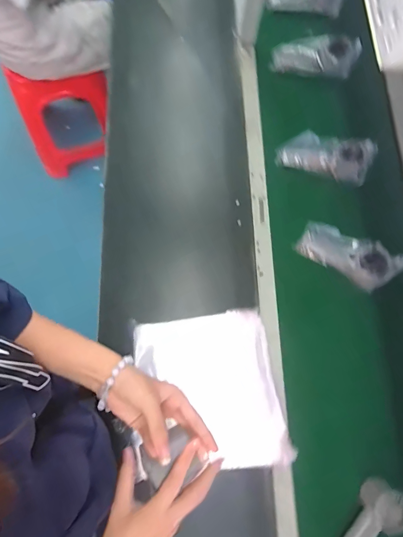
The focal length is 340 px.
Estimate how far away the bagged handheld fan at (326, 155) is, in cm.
69.6
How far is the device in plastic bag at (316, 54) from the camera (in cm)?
76.0
